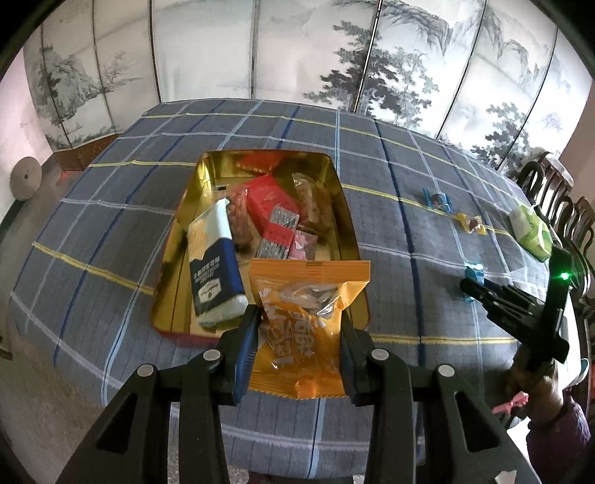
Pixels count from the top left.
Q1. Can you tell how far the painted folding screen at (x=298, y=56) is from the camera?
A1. 71.0 cm

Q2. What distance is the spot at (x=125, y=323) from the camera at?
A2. 18.4 cm

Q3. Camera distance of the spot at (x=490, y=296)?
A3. 18.8 cm

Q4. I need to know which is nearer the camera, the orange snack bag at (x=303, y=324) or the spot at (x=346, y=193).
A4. the orange snack bag at (x=303, y=324)

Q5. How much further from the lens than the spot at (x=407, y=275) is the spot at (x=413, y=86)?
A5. 48.0 cm

